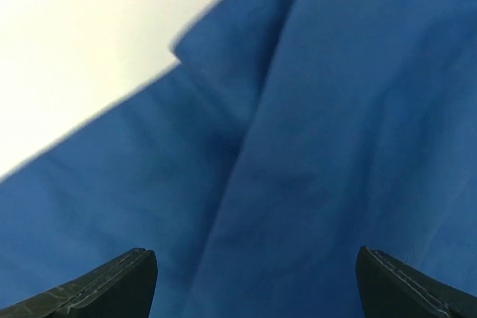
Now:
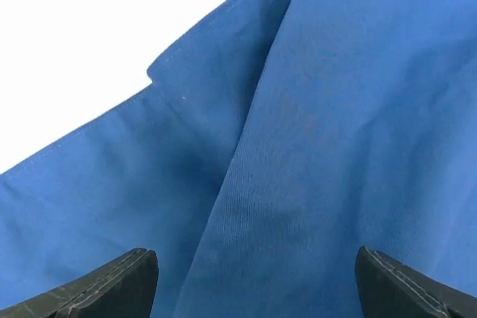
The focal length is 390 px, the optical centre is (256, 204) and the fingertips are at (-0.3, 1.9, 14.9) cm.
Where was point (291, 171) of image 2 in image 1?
[306, 138]
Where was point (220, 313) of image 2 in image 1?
[244, 271]
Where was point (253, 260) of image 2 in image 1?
[270, 221]
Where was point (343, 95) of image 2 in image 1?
[356, 65]
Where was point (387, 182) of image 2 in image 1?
[398, 146]
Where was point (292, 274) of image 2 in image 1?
[311, 234]
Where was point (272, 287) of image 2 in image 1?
[291, 247]
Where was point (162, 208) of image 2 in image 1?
[188, 176]
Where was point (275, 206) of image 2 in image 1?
[290, 171]
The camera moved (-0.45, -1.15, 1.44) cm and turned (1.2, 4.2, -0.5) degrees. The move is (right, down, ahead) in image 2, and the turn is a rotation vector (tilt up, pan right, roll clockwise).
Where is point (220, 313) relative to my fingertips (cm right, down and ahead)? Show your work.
Match in image 1: (244, 271)
Lens distortion: small
Without the rotation = (244, 271) rotated by (-1.2, -4.2, 0.5) degrees = (215, 280)
Disparity in y = 280 - 313 = -33 px
Pixels from centre = 280 - 204 = 76 px
Depth = (focal length * move down - pixels from centre * move ahead) / disparity = (390 * (-1.15) - 76 * 1.44) / (-33) = (-448.5 - 109.44) / (-33) = -557.94 / (-33) = 16.9 cm
Right of the camera = (x - centre x) * depth / focal length = (220 - 256) * 16.9 / 390 = -1.6 cm
Down from the camera = (y - centre y) * depth / focal length = (313 - 204) * 16.9 / 390 = 4.7 cm
From the fingertips = (right, down, depth) - fingertips = (-1.6, 4.7, 16.9) - (-0.3, 1.9, 14.9) = (-1.3, 2.8, 2.0) cm
Between the fingers? no
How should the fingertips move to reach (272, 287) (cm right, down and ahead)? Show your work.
Match in image 1: (291, 247)
Lens distortion: small
Without the rotation = (291, 247) rotated by (-1.2, -4.2, 0.5) degrees = (262, 255)
Disparity in y = 255 - 287 = -32 px
Pixels from centre = 255 - 204 = 51 px
Depth = (focal length * move down - pixels from centre * move ahead) / disparity = (390 * (-1.15) - 51 * 1.44) / (-32) = (-448.5 - 73.44) / (-32) = -521.94 / (-32) = 16.3 cm
Right of the camera = (x - centre x) * depth / focal length = (272 - 256) * 16.3 / 390 = 0.7 cm
Down from the camera = (y - centre y) * depth / focal length = (287 - 204) * 16.3 / 390 = 3.5 cm
From the fingertips = (right, down, depth) - fingertips = (0.7, 3.5, 16.3) - (-0.3, 1.9, 14.9) = (1.0, 1.6, 1.4) cm
Between the fingers? no
